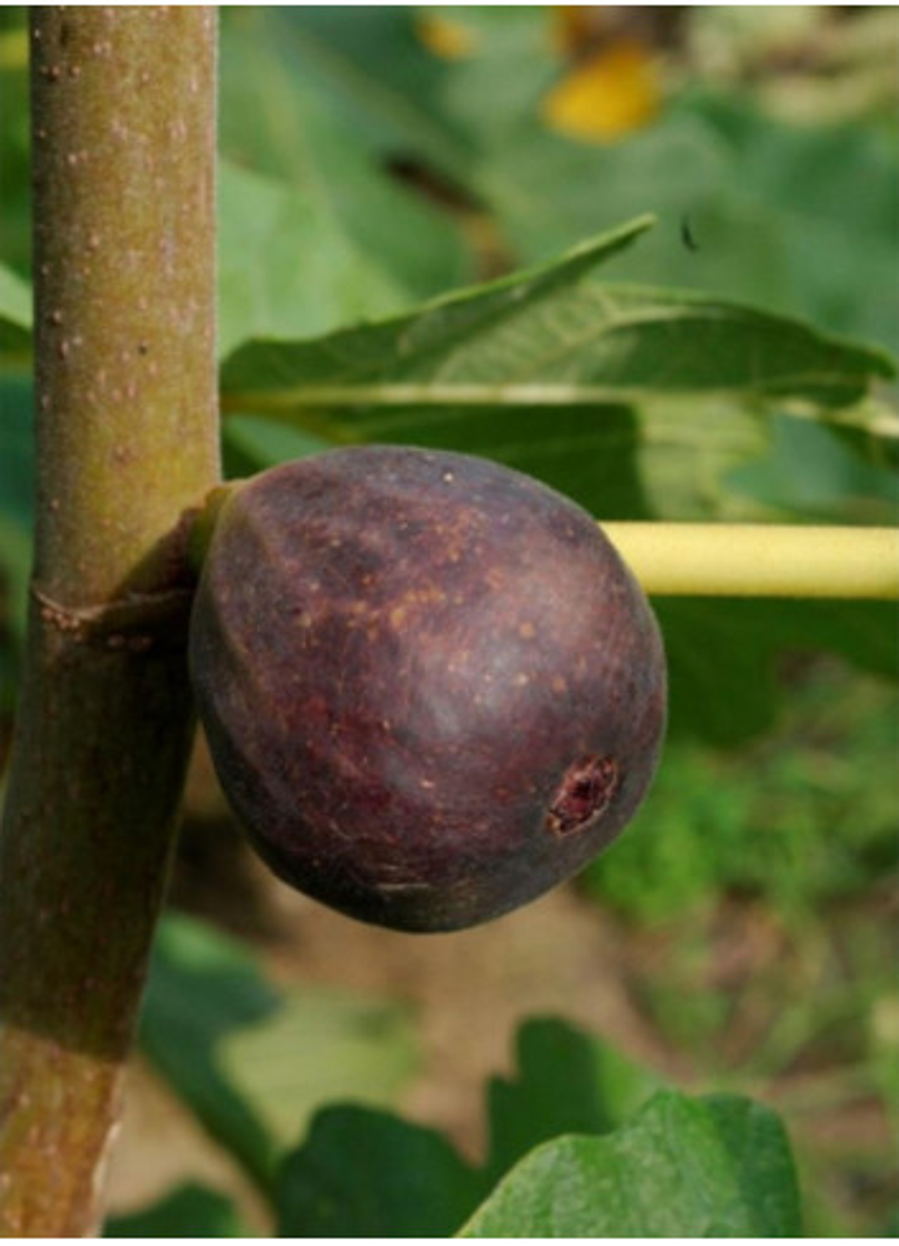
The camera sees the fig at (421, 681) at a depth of 13.0 inches.
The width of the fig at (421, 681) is 2.0 inches.
